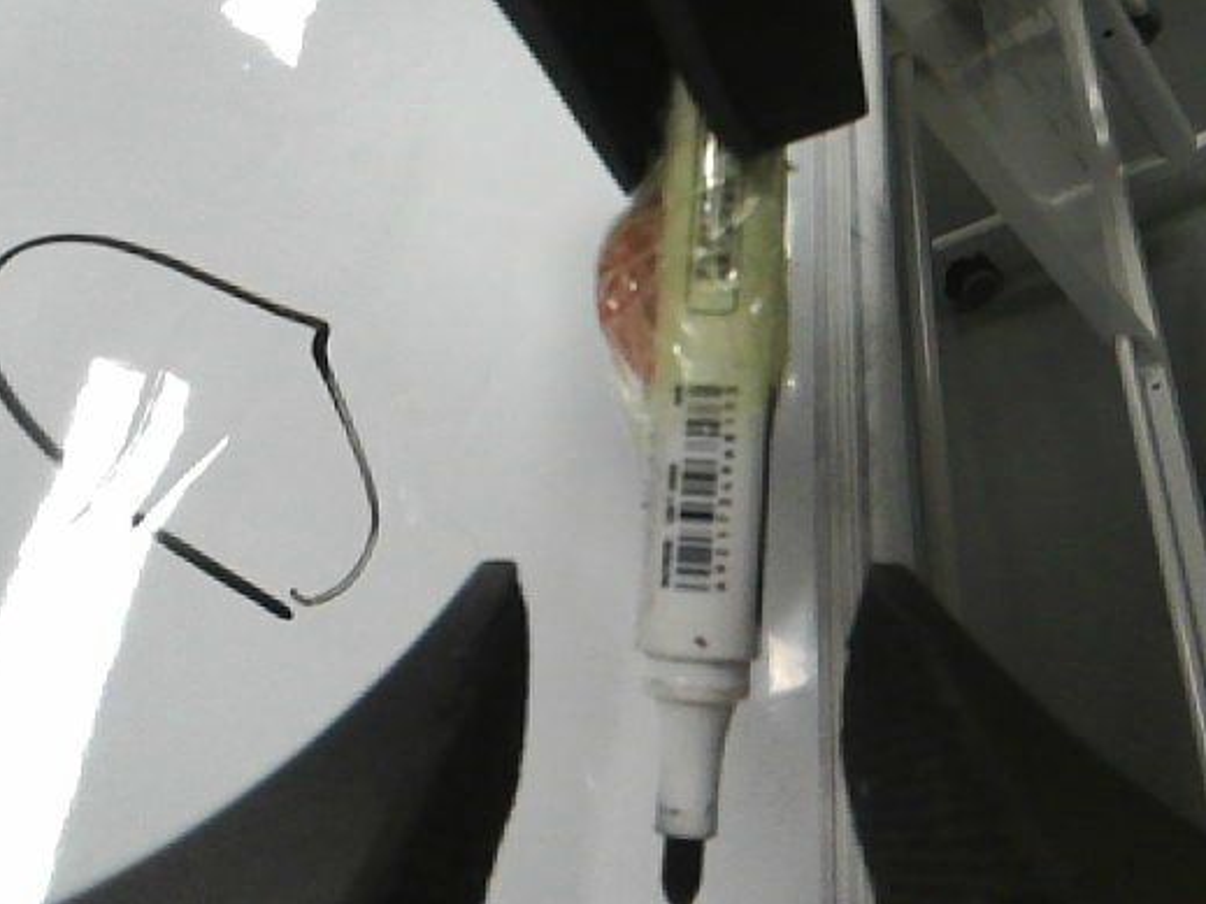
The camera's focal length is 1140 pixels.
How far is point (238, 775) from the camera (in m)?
0.211
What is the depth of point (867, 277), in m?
0.296
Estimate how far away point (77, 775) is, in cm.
20.9
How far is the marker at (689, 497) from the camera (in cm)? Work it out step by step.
Physical size ≈ 1.1 cm
Edges: (649, 496), (763, 500)
Size in the image = √((763 − 649)² + (500 − 496)²) = 114 px
Distance from the camera = focal length × physical size ÷ size in the image = 1140 × 1.1 ÷ 114 = 11.0 cm
